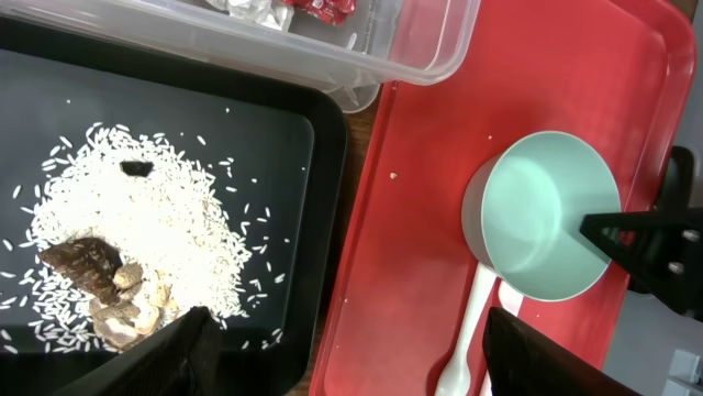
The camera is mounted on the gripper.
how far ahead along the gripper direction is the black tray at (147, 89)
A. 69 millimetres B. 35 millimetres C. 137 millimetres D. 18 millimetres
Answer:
C
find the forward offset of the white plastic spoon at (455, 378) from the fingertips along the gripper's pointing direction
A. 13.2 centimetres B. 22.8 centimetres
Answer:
A
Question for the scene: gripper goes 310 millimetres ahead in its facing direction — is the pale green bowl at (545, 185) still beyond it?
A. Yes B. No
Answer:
B
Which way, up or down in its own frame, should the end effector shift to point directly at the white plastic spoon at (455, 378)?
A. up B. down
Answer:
B
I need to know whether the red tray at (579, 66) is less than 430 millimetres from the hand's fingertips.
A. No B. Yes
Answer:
B
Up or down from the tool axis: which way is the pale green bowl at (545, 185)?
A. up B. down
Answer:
B
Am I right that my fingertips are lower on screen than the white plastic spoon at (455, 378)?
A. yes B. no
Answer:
B
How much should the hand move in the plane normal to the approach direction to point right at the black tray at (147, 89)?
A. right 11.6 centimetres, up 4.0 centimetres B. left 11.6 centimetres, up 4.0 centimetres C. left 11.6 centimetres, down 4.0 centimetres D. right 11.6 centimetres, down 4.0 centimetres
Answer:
B
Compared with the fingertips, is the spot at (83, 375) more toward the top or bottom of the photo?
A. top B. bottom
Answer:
B
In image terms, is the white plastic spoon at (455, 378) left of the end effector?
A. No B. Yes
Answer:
A
